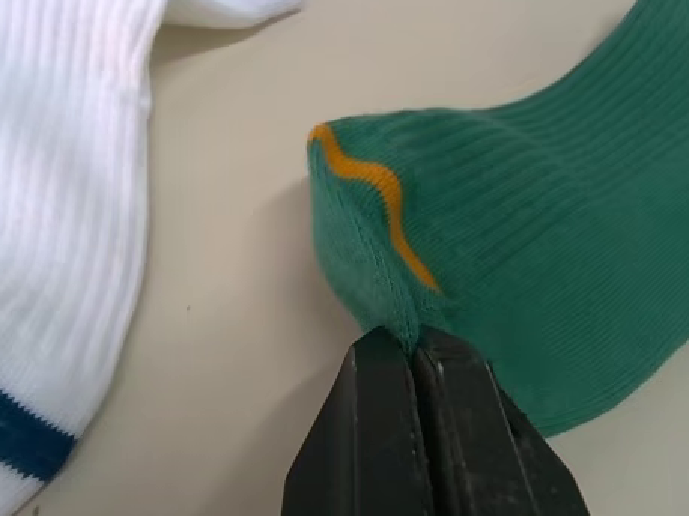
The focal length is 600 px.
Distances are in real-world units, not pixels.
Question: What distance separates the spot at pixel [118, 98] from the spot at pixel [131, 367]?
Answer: 62 millimetres

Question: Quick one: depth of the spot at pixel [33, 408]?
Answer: 105 millimetres

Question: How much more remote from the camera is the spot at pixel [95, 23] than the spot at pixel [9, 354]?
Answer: 31 millimetres

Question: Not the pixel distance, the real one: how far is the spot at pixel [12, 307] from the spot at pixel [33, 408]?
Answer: 20 millimetres

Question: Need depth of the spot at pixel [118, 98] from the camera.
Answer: 138 millimetres

